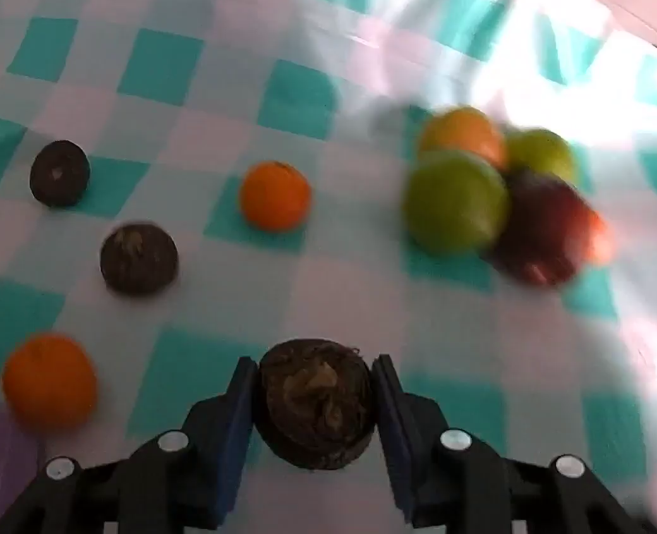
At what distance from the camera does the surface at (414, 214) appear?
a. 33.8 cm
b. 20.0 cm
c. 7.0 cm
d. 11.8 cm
b.
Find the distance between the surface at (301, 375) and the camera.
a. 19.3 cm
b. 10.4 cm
b.
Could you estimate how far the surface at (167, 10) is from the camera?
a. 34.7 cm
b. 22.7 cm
b.
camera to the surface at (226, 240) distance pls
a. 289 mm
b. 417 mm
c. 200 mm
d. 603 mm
c.
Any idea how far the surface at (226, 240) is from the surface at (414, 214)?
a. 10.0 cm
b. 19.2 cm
a.
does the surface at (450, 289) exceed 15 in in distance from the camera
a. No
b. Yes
a.
